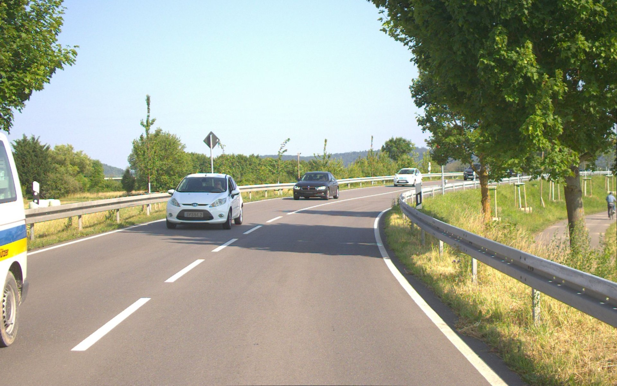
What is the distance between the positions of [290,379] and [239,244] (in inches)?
588

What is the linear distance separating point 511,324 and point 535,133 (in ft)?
24.3

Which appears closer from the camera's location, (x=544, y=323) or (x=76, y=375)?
(x=76, y=375)

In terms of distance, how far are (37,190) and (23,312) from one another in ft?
4.43

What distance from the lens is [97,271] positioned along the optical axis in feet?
55.4

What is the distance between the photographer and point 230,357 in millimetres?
9176

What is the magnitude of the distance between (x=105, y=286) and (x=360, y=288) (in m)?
3.41

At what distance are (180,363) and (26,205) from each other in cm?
224

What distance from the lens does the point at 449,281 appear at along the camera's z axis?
15.0 m

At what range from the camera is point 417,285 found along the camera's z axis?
1519 cm

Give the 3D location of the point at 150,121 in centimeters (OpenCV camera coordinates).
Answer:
(-659, -284, 4654)

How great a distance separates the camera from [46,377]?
8.27 m

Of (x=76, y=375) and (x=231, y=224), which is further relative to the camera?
(x=231, y=224)

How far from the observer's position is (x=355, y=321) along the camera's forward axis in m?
11.5

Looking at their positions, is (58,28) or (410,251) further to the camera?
(58,28)

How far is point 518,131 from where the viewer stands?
1905 centimetres

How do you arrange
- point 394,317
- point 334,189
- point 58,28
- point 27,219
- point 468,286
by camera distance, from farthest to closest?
point 334,189
point 58,28
point 468,286
point 394,317
point 27,219

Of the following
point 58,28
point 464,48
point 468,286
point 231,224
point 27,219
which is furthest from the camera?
point 231,224

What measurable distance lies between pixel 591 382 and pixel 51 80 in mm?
17500

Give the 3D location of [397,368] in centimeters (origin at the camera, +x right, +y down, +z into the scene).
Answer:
(71, 140, 863)

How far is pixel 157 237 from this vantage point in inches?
977

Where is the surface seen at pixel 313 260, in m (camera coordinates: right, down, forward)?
(0.12, 1.24, 19.21)

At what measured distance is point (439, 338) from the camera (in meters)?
10.3
